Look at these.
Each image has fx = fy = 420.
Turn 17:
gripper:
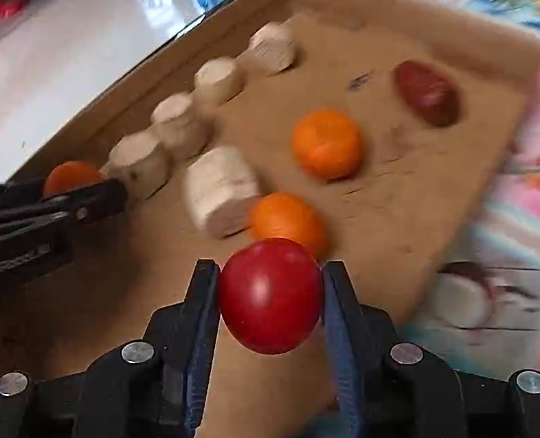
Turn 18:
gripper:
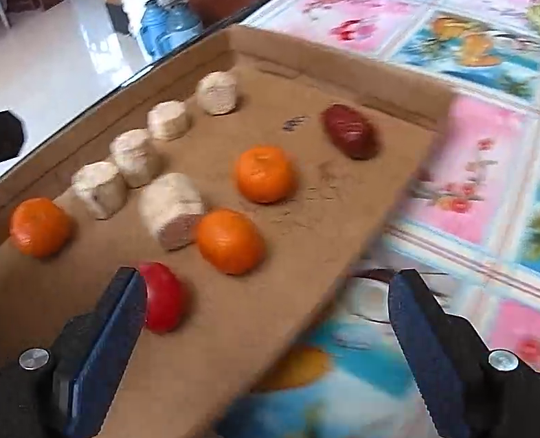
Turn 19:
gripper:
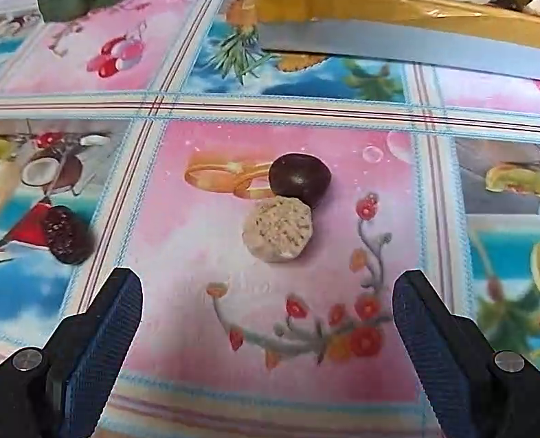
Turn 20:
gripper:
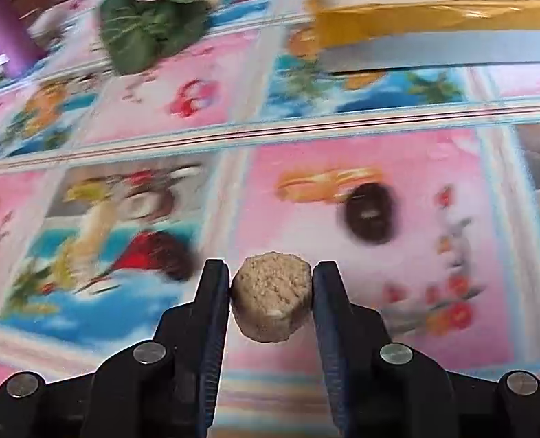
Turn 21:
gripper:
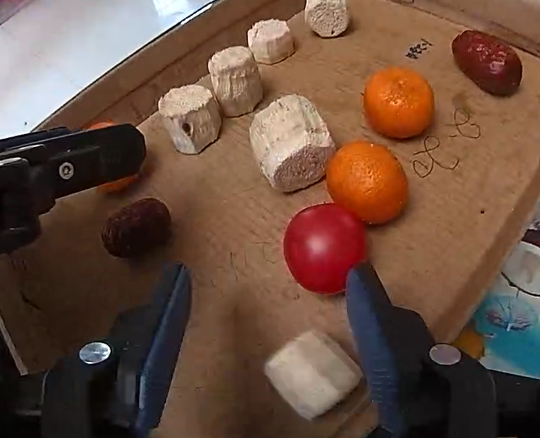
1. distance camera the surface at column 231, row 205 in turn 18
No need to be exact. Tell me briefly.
Looks like 24 cm.
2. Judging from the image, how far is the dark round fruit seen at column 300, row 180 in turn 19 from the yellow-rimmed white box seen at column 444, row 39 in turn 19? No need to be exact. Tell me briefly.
Roughly 12 cm in a straight line.
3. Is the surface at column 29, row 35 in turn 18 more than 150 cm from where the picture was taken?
Yes.
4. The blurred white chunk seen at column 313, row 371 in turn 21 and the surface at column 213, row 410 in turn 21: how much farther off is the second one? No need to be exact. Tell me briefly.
By about 2 cm.
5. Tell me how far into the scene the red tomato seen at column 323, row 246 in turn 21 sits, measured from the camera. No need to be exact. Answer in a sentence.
It's 14 cm away.
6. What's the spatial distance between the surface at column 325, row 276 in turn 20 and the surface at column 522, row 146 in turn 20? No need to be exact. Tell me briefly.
Looks like 15 cm.
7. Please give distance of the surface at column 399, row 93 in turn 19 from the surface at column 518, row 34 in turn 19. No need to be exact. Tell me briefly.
Roughly 8 cm in a straight line.
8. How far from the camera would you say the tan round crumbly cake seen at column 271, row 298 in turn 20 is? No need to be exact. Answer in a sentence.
That's 12 cm.
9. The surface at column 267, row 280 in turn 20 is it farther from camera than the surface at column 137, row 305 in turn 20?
No.
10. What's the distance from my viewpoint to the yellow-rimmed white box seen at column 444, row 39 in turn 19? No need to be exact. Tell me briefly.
20 cm or so.
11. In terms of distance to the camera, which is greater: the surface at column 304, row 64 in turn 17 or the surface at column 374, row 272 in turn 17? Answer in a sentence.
That's the surface at column 304, row 64 in turn 17.
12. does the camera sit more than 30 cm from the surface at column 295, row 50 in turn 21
No.
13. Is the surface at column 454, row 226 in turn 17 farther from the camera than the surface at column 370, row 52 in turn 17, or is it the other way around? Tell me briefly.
Looks like the surface at column 370, row 52 in turn 17.
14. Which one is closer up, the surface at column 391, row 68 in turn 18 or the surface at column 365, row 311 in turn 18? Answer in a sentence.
The surface at column 365, row 311 in turn 18 is closer.
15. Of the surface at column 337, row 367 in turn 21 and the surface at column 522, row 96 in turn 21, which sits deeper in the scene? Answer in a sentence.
I'd go with the surface at column 522, row 96 in turn 21.
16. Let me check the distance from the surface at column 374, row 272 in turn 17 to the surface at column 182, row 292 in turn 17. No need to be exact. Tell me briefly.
Roughly 9 cm.
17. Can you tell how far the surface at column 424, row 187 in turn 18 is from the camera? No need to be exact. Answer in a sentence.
It's roughly 24 cm from the lens.
